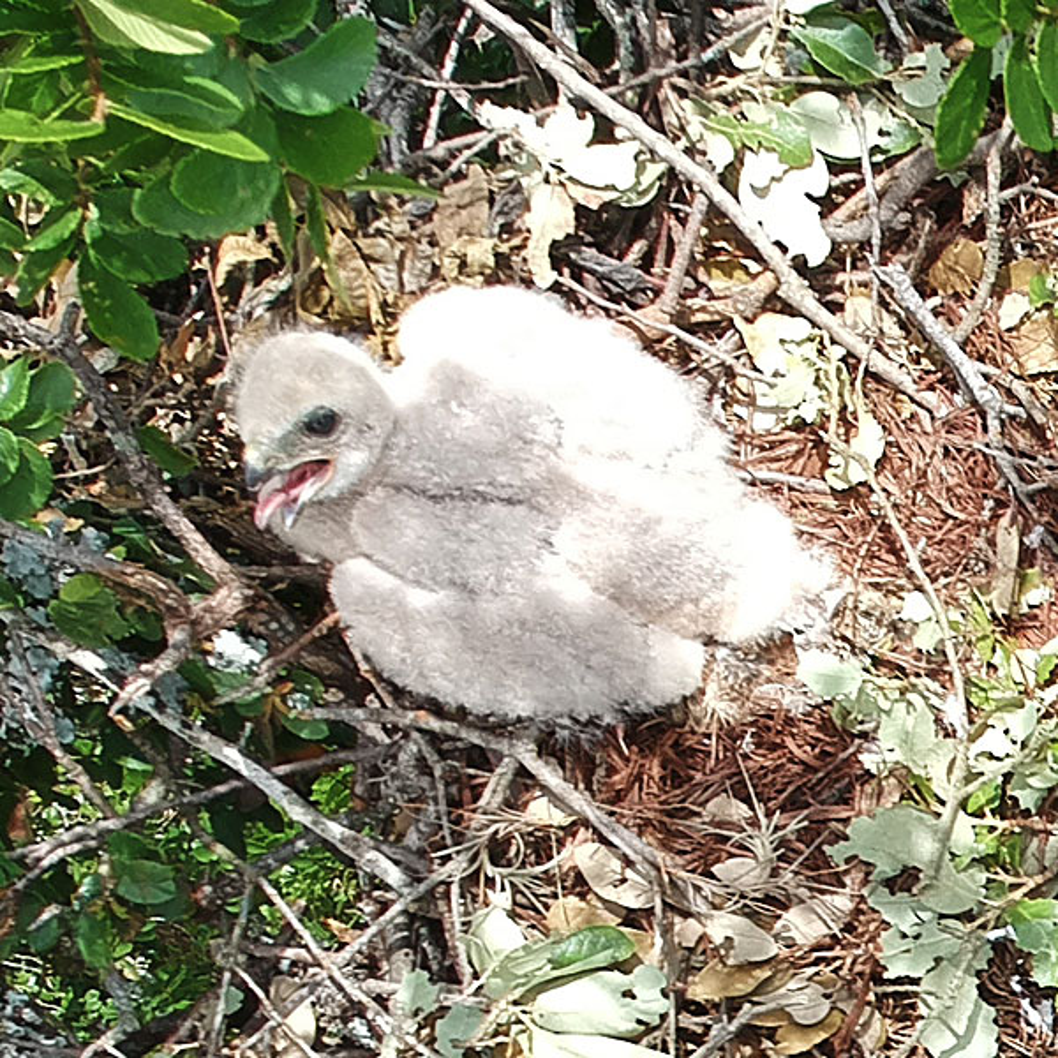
depth check: the dry brown leaf at column 1005, row 565 vs the green leaf at column 194, row 134, which is farther The dry brown leaf is the farther one.
Whats the length of the green leaf at column 194, row 134 It measures roughly 4.4 cm.
What's the real length of the dry brown leaf at column 1005, row 565, longest dimension? Probably 4.1 cm.
Quick one: depth of the twig at column 290, row 799? Somewhere near 89.1 cm.
Not the length, the width: how wide is the twig at column 290, row 799? Best guess: 0.8 cm.
